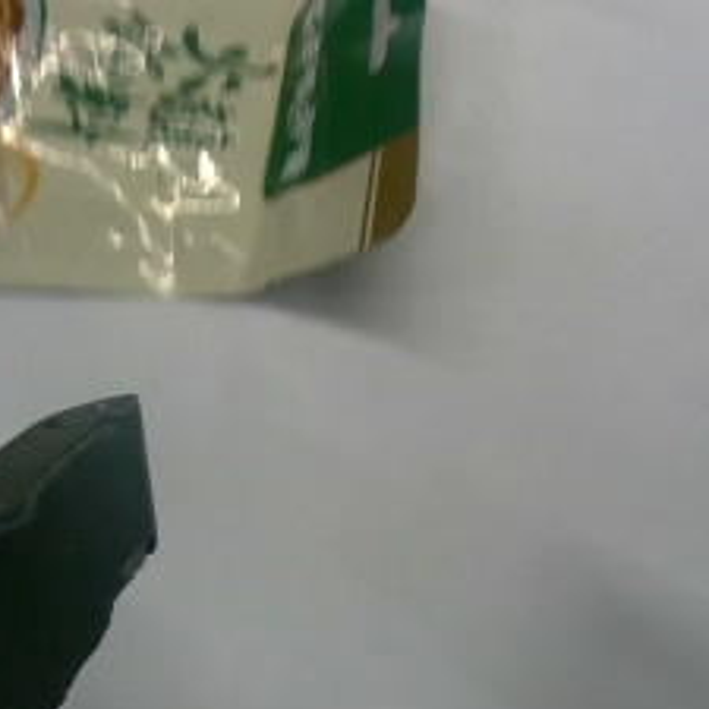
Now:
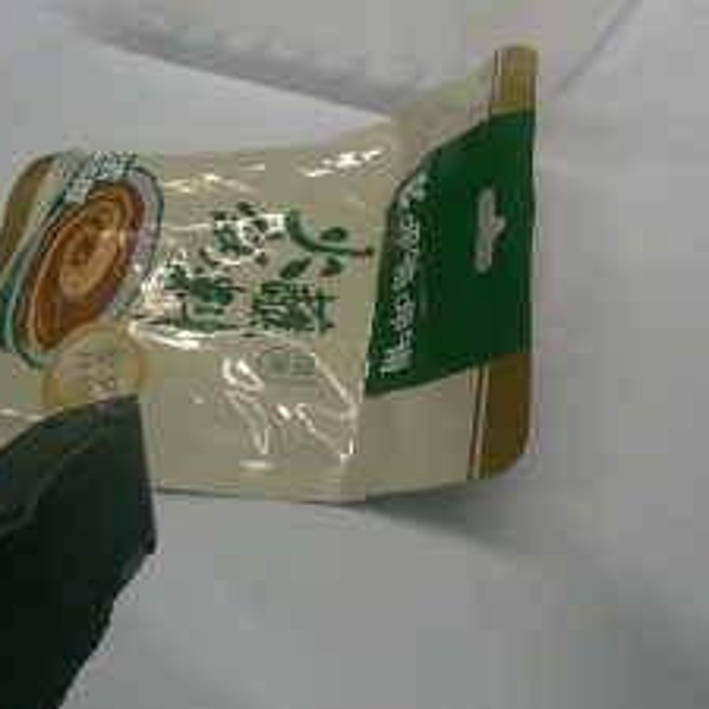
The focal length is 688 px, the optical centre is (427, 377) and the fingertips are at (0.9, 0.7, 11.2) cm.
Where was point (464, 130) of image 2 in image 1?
out of view
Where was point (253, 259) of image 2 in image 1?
[149, 68]
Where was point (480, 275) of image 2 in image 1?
[375, 73]
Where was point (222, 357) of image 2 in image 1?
[118, 163]
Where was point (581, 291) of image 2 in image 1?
[476, 117]
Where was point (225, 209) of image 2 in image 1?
[116, 14]
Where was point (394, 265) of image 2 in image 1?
[295, 82]
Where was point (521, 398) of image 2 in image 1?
[409, 168]
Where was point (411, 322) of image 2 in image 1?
[310, 126]
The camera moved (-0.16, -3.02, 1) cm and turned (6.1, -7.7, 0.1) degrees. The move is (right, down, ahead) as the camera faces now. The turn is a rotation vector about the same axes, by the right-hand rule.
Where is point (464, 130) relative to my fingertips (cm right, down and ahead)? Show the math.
Same point in image 1: out of view, so can't triangulate
Estimated depth ≈ 18.5 cm
Right of the camera = (x − centre x) × depth ÷ focal length = (464 − 427) × 18.5 ÷ 688 = 1.0 cm
Down from the camera = (y − centre y) × depth ÷ focal length = (130 − 377) × 18.5 ÷ 688 = -6.6 cm
Offset = (right, down, depth) − fingertips = (1.0, -6.6, 18.5) − (0.9, 0.7, 11.2) = (0.1, -7.3, 7.3) cm
Between the fingers? no
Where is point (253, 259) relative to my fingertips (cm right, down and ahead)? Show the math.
Same point in image 1: (149, 68)
Lens distortion: small
Without the rotation = (149, 68) rotated by (-6.1, 7.7, -0.1) degrees = (260, 164)
Parallax in y = 164 − 259 = -95 px
Pixels from centre = 164 − 377 = -213 px
Depth = (focal length × move down − pixels from centre × move ahead) ÷ parallax = (688 × (-3.02) − (-213) × 1) ÷ (-95) = (-2077.76 − (-213)) ÷ (-95) = -1864.76 ÷ (-95) = 19.6 cm
Right of the camera = (x − centre x) × depth ÷ focal length = (253 − 427) × 19.6 ÷ 688 = -5.0 cm
Down from the camera = (y − centre y) × depth ÷ focal length = (259 − 377) × 19.6 ÷ 688 = -3.4 cm
Offset = (right, down, depth) − fingertips = (-5.0, -3.4, 19.6) − (0.9, 0.7, 11.2) = (-5.9, -4.1, 8.4) cm
Between the fingers? no
